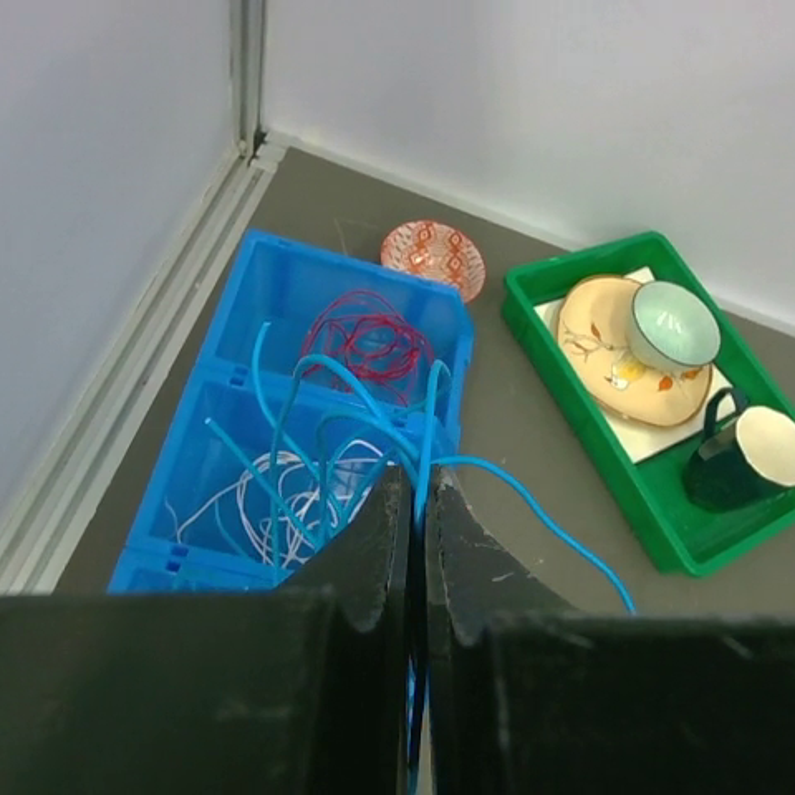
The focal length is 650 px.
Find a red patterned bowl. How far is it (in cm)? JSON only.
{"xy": [431, 249], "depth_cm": 74.6}
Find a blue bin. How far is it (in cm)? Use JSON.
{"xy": [139, 572], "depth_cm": 44.6}
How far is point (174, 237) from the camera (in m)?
0.733
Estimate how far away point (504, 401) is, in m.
0.710
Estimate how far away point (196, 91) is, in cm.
66.2
